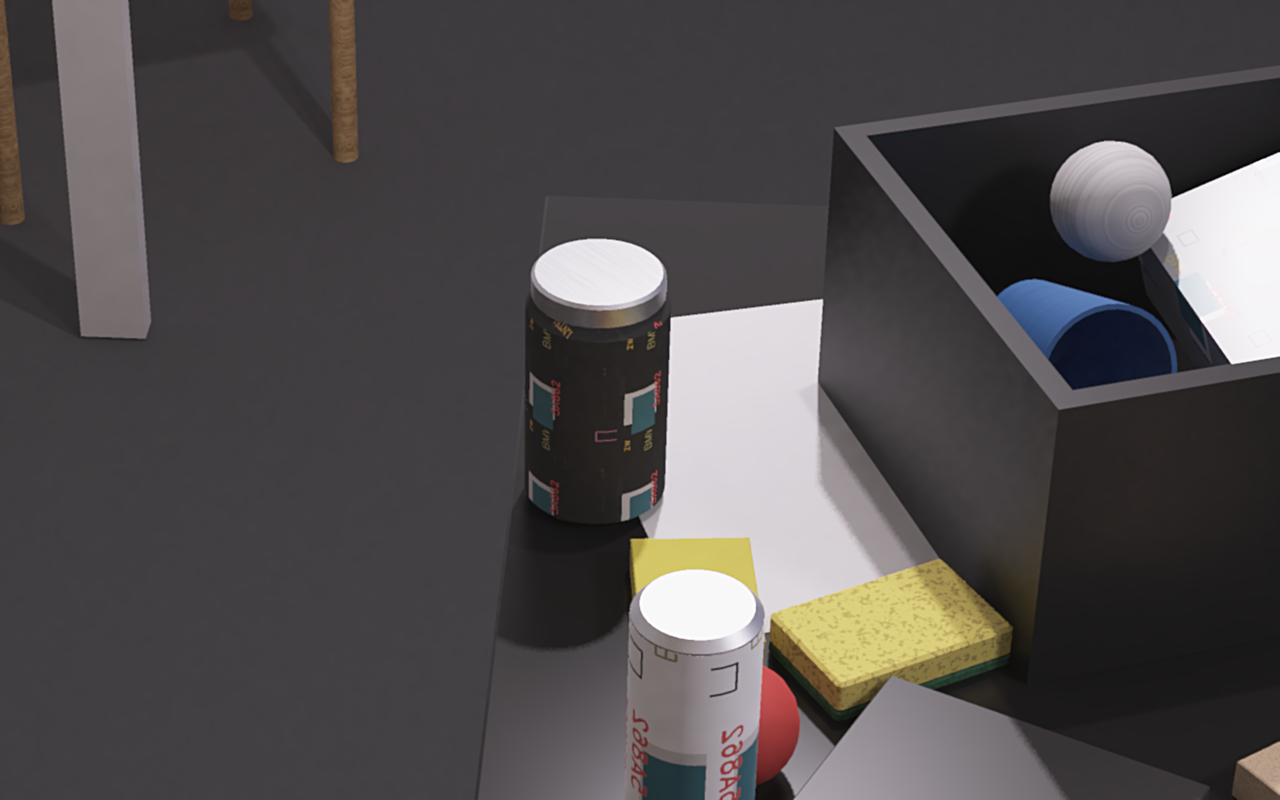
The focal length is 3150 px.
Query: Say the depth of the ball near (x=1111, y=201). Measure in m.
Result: The camera is separated from the ball near (x=1111, y=201) by 1.72 meters.
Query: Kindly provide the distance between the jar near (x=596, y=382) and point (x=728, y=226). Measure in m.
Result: distance from the jar near (x=596, y=382) to point (x=728, y=226) is roughly 0.36 meters
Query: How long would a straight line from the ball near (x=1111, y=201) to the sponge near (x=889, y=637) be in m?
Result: Going straight from the ball near (x=1111, y=201) to the sponge near (x=889, y=637) covers 0.28 meters.
